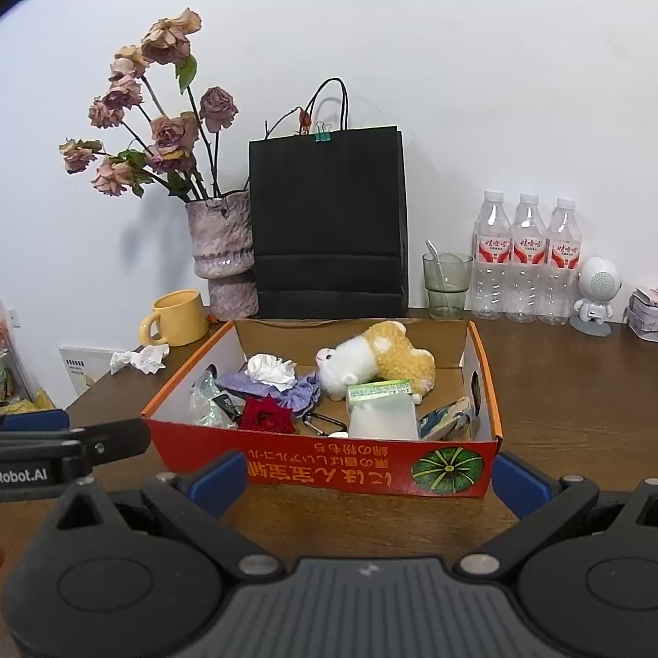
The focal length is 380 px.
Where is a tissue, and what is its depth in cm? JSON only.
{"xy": [149, 357], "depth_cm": 54.9}
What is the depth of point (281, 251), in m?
0.599
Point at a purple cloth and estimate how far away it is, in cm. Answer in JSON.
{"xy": [298, 398], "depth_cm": 42.1}
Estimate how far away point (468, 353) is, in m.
0.457
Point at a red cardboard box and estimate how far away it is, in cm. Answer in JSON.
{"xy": [303, 458], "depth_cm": 30.8}
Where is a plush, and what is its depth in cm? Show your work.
Position in the image: (382, 353)
Endpoints: (316, 357), (434, 363)
Size in pixels = sqrt((434 - 316)^2 + (363 - 357)^2) = 118 px
Physical size ≈ 13.9 cm
Depth = focal length * physical size / size in pixels = 380 * 13.9 / 118 = 44.8 cm
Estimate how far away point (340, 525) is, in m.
0.298
